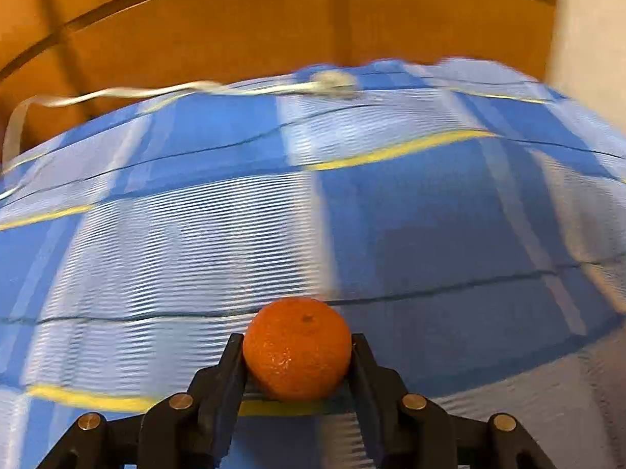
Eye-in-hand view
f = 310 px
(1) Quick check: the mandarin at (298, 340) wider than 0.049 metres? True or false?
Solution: false
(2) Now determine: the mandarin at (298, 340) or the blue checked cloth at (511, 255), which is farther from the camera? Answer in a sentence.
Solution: Comparing the blue checked cloth at (511, 255) and the mandarin at (298, 340), the more distant object is the blue checked cloth.
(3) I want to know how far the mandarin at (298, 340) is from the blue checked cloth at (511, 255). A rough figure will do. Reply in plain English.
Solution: Straight-line distance, the mandarin at (298, 340) to the blue checked cloth at (511, 255): 0.13 metres.
